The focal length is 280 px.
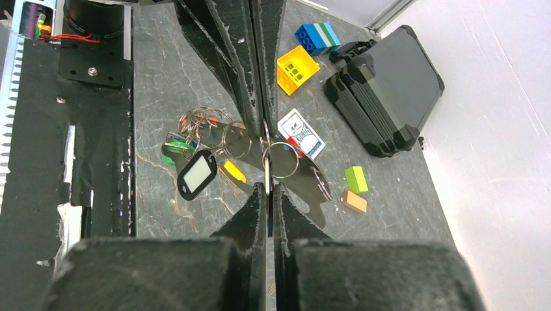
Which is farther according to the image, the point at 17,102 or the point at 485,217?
the point at 485,217

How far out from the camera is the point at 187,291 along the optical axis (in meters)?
0.030

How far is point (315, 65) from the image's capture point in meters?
0.575

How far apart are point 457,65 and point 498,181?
0.307m

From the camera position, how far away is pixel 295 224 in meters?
0.090

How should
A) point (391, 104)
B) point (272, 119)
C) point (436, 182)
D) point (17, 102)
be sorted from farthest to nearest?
point (436, 182) > point (391, 104) > point (17, 102) > point (272, 119)

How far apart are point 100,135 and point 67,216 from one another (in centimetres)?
10.1

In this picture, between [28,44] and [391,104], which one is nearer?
[28,44]

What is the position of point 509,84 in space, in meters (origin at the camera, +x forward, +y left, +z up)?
(0.633, -0.529, 0.160)

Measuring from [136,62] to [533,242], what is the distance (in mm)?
828

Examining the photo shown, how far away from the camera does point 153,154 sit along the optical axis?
369mm

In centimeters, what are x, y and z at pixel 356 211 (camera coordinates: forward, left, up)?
(53.1, -15.4, -10.6)

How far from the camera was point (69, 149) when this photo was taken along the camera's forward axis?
0.316 m

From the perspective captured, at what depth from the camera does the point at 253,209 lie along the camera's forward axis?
104 millimetres

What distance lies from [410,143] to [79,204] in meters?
0.551

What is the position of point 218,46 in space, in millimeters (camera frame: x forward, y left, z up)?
(140, 28, 55)

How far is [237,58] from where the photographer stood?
12.2cm

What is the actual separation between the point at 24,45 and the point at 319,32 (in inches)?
20.35

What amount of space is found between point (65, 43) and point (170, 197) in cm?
23.5

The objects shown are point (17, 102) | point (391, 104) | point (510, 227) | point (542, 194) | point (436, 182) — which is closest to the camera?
point (17, 102)

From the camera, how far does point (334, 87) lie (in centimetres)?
58.1

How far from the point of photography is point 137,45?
413 mm

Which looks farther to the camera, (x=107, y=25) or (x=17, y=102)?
(x=107, y=25)
